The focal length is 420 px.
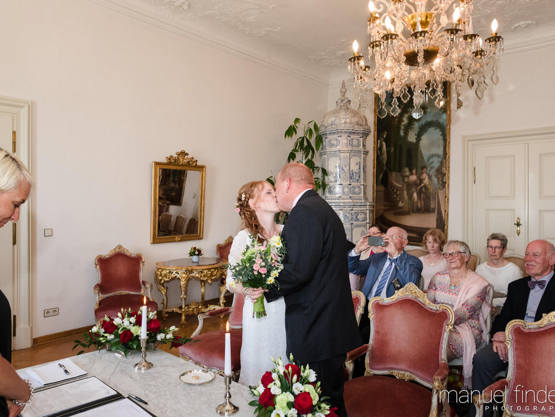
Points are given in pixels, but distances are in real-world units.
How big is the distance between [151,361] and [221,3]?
5.46 m

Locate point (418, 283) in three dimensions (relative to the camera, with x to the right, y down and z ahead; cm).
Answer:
(134, 71, 398)

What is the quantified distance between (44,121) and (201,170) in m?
2.45

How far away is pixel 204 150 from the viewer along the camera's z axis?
23.2ft

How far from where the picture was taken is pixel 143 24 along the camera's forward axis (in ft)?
20.2

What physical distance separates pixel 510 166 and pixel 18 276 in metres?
7.69

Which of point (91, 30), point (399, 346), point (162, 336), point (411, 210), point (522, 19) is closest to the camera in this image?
point (162, 336)

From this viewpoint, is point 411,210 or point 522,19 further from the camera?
point 411,210

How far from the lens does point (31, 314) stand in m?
5.09

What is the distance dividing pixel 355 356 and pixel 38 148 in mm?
4446

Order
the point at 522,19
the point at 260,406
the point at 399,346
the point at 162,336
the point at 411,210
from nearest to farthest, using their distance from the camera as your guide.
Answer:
1. the point at 260,406
2. the point at 162,336
3. the point at 399,346
4. the point at 522,19
5. the point at 411,210

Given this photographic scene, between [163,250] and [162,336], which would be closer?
[162,336]

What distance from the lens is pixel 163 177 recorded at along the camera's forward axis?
640cm

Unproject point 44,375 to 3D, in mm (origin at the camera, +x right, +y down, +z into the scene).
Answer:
(-1149, 821, 2060)

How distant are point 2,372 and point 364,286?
132 inches

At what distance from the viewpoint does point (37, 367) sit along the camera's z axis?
2.18 metres

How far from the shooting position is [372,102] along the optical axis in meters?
8.84

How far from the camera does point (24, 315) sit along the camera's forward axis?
5.02 m

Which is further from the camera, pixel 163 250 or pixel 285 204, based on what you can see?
pixel 163 250

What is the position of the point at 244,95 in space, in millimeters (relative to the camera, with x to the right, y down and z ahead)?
(-606, -2058, 7671)

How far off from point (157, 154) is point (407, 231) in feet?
16.5

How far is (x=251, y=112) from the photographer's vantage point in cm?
781

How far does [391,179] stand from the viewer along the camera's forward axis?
8.60 m
